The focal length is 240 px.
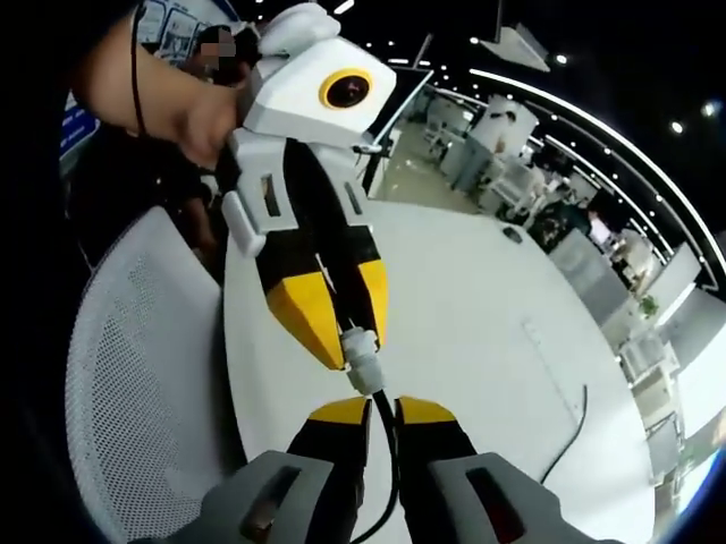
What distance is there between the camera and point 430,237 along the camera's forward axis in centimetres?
59.7

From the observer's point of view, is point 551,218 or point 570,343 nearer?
point 570,343

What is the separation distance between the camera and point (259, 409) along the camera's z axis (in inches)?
8.74

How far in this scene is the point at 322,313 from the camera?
4.14 inches

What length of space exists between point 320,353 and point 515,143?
16.341ft

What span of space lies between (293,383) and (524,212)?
329.5cm

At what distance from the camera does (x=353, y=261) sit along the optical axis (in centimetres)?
12.8

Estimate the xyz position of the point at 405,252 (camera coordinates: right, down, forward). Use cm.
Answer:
(7.0, -6.4, 51.5)

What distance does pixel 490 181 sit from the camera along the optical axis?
2.981 metres

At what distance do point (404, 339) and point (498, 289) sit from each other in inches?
13.19

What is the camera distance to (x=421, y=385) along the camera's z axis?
12.27 inches

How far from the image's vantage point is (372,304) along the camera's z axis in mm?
126

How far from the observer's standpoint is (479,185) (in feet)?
10.729

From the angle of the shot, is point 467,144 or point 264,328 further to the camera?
point 467,144

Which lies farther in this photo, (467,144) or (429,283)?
(467,144)

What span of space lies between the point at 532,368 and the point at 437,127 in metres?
4.768

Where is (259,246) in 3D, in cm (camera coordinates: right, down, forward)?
(-5.0, -1.5, 9.6)
